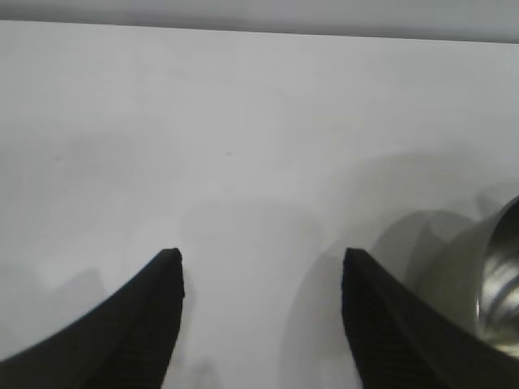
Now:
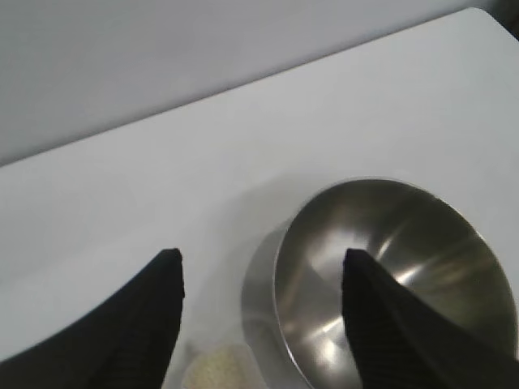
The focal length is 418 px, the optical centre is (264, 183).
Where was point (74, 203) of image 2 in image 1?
[44, 141]
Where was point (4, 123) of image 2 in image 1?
out of view
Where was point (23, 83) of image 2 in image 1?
out of view
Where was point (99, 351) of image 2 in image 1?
on the gripper
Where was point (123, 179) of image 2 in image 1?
[133, 128]
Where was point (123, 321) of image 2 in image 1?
on the gripper
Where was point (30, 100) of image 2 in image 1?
out of view
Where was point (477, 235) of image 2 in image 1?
out of view
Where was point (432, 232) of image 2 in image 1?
out of view
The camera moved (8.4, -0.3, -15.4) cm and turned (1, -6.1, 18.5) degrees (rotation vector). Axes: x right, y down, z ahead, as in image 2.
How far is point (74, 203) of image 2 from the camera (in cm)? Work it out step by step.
In image 1: (44, 141)
Lens distortion: small
Corrected for the turn = (44, 141) rotated by (-1, 6.1, -18.5) degrees = (97, 212)
Disparity in x = 97 − 74 = 23 px
Pixels from centre = 97 − 264 = -167 px
Depth = (focal length × move right − pixels from centre × move ahead) / disparity = (418 × 8.4 − (-167) × (-15.4)) / 23 = (3511.2 − 2571.8) / 23 = 939.4 / 23 = 40.8 cm
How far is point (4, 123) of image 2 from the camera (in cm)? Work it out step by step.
In image 1: out of view, so can't triangulate
Depth by eye ≈ 39.2 cm
